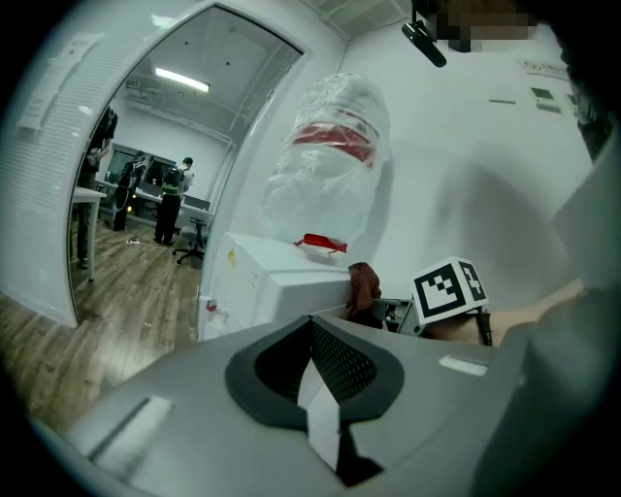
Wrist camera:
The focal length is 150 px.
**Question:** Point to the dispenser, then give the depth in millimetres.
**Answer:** (261, 282), 166 mm

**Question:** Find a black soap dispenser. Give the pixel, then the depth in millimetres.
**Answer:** No black soap dispenser in view, so I can't say.

